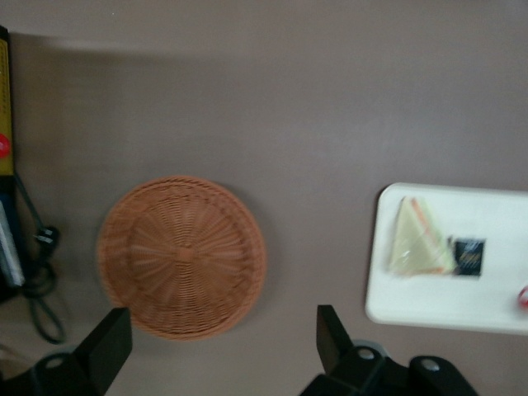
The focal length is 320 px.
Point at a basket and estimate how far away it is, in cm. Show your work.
Pixel: (181, 256)
Endpoints: (103, 284), (260, 232)
Size in the image = √((260 − 103)² + (284 − 232)²) = 165 px
Physical size ≈ 29.2 cm
Distance from the camera = focal length × physical size / size in the image = 320 × 29.2 / 165 = 56.6 cm
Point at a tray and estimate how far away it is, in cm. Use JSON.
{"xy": [429, 305], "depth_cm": 61.4}
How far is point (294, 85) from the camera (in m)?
0.58
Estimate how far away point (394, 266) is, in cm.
60.6
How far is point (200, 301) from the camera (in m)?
0.60
